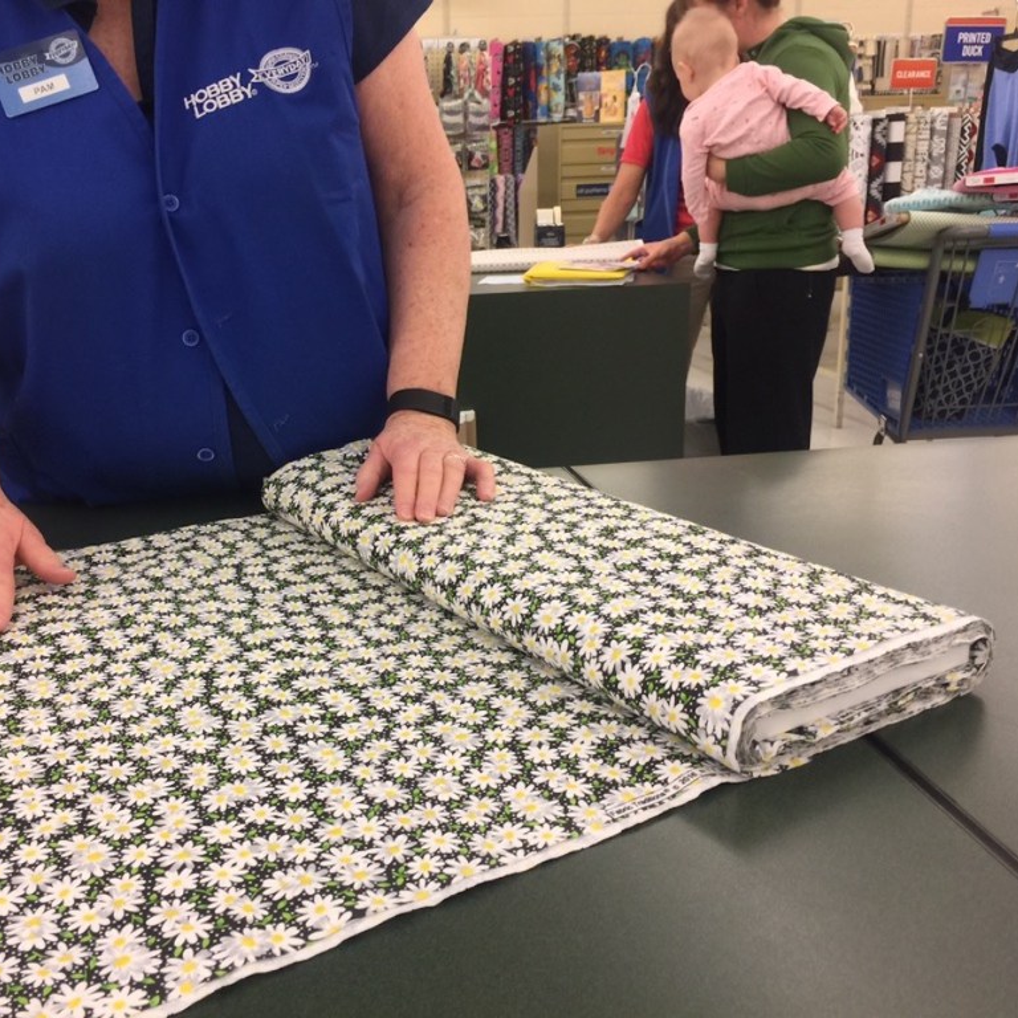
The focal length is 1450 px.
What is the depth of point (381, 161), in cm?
123.6
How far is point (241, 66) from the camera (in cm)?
111.9
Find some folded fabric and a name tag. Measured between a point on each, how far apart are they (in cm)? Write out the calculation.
Folded fabric: at (662, 610), depth: about 96.1 cm
Name tag: at (41, 73), depth: about 109.2 cm
Gap across the image: about 59.1 cm
Depth gap = 109.2 - 96.1 = 13.1 cm
Total distance = sqrt(gap across the image^2 + depth gap^2) = sqrt(59.1^2 + 13.1^2) = 60.5 cm
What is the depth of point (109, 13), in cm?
113.1
